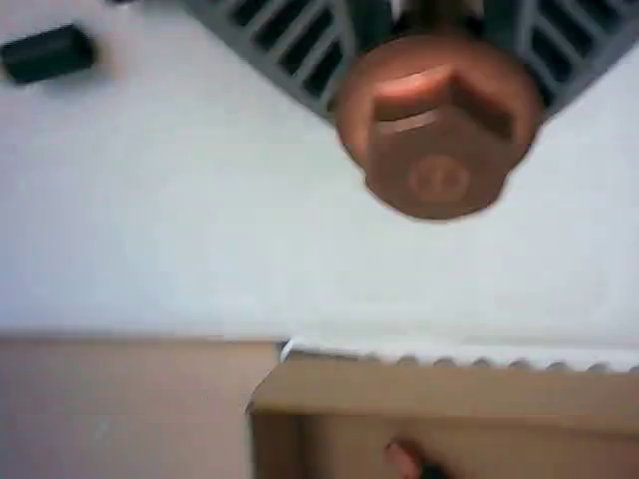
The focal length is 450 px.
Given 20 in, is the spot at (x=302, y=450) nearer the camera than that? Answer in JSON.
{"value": true}
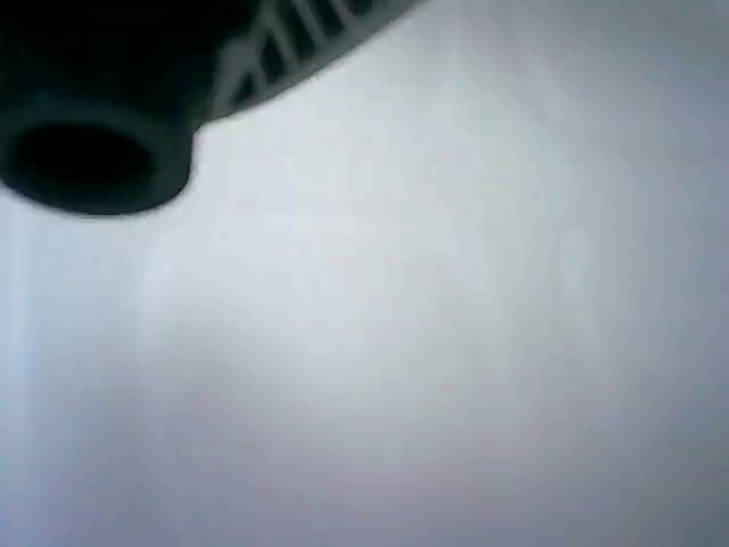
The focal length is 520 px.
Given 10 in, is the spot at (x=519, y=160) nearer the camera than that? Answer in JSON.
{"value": true}
